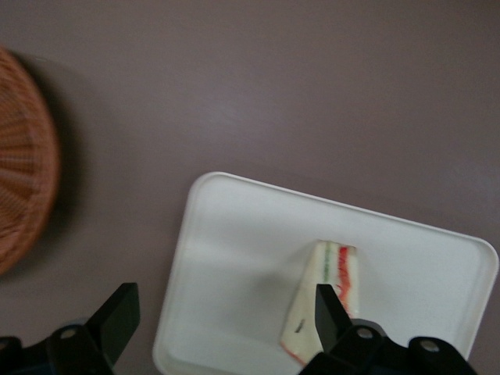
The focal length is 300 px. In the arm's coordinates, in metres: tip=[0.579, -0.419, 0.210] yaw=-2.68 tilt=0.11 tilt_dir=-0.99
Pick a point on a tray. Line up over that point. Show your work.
Tray: at (251, 232)
Where the gripper would land: (243, 225)
Error right in the image ≈ 0.009 m
Error up in the image ≈ -0.009 m
Image right, in the arm's axes = (cos(yaw), sin(yaw)) = (cos(-2.68), sin(-2.68)) = (-0.895, -0.445)
Image up, in the arm's axes = (-sin(yaw), cos(yaw)) = (0.445, -0.895)
Move = error right * image right + error up * image up = 0.009 * (-0.895, -0.445) + (-0.009) * (0.445, -0.895) = (-0.012, 0.004) m
Target = tip + move = (0.579, -0.419) + (-0.012, 0.004) = (0.567, -0.415) m
Distance to move = sqrt((-0.012)^2 + 0.004^2) = 0.013 m
Lined up already (within 0.02 m)? 0.013 < 0.02, so yes
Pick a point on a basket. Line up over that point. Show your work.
Basket: at (28, 144)
Where the gripper would land: (243, 225)
Error right in the image ≈ -0.244 m
Error up in the image ≈ 0.098 m
Image right, in the arm's axes = (cos(yaw), sin(yaw)) = (cos(-2.68), sin(-2.68)) = (-0.895, -0.445)
Image up, in the arm's axes = (-sin(yaw), cos(yaw)) = (0.445, -0.895)
Move = error right * image right + error up * image up = -0.244 * (-0.895, -0.445) + 0.098 * (0.445, -0.895) = (0.262, 0.021) m
Target = tip + move = (0.579, -0.419) + (0.262, 0.021) = (0.841, -0.398) m
Distance to move = sqrt(0.262^2 + 0.021^2) = 0.263 m
Lined up already (within 0.02 m)? 0.263 >= 0.02, so no
